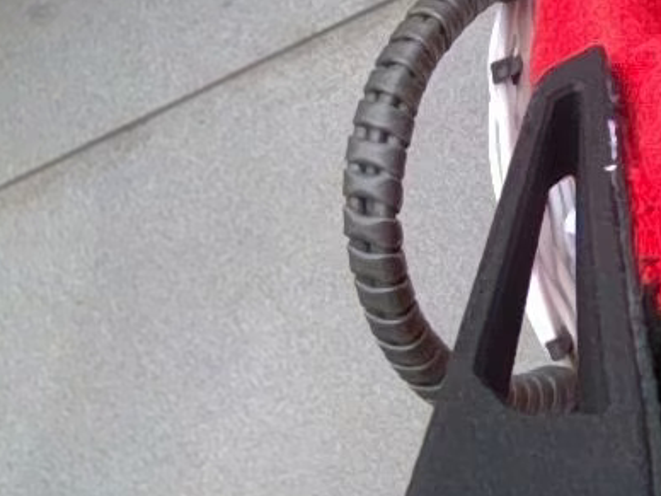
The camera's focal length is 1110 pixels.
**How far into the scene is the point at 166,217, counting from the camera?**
Around 0.739 meters.

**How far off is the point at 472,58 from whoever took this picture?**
About 0.664 meters from the camera.

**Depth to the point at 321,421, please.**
It's roughly 0.736 meters from the lens.

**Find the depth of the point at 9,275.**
It's 0.774 meters away.

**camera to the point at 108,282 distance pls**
Depth: 0.756 meters.

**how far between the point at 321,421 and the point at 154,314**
Around 0.127 meters, point to point.

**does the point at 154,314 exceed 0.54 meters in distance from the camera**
Yes.

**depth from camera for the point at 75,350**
I'd estimate 0.769 meters.

